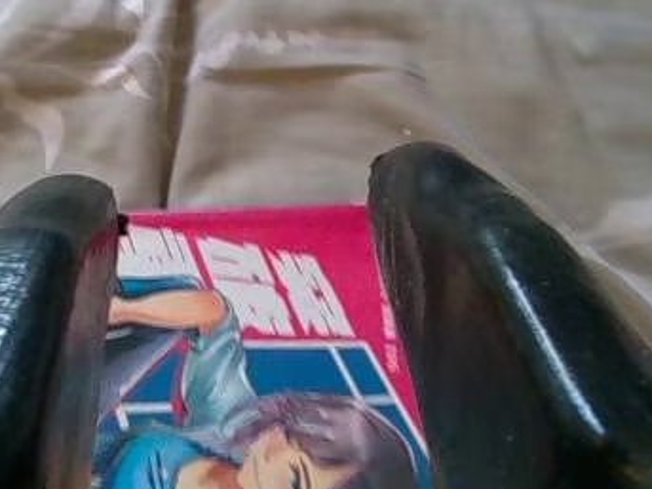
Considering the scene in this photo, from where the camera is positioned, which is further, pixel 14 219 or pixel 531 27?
pixel 531 27

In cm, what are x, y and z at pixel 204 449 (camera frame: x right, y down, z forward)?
(-3.8, 6.3, 23.7)

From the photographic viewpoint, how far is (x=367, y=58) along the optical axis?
310mm

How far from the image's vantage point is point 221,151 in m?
0.292

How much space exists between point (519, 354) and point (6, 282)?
1.72 inches

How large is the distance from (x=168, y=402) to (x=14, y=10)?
199 mm

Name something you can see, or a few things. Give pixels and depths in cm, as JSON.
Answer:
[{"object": "cover", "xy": [244, 449], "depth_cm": 23.8}]

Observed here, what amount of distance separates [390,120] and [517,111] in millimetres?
48

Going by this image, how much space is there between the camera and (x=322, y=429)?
241 mm

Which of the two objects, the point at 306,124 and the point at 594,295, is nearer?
the point at 594,295

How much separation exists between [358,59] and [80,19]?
4.92 inches

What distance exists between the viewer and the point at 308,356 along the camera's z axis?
0.251m

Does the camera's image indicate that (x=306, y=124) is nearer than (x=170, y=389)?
No

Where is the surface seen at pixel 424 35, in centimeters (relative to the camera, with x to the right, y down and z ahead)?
(4.0, -8.6, 31.4)

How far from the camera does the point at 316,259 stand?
0.266 m

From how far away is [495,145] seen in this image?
289 mm

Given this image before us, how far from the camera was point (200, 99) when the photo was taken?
0.995 feet

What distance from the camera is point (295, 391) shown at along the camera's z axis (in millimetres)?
246
